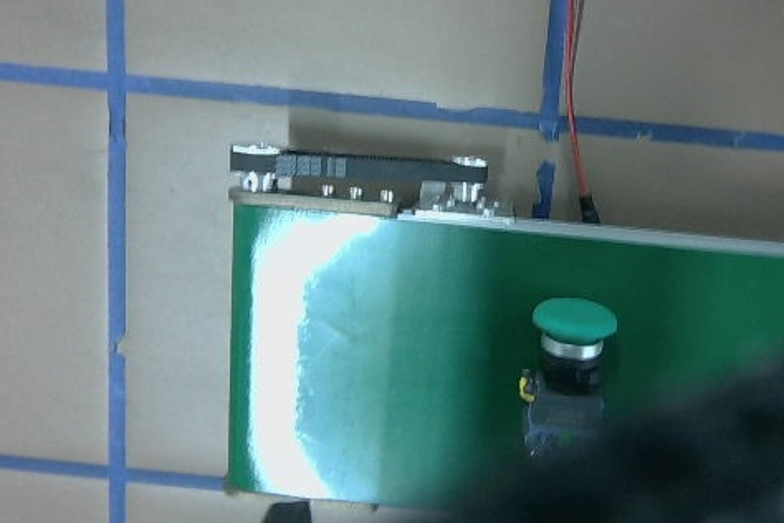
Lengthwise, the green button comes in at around 3.9 cm.
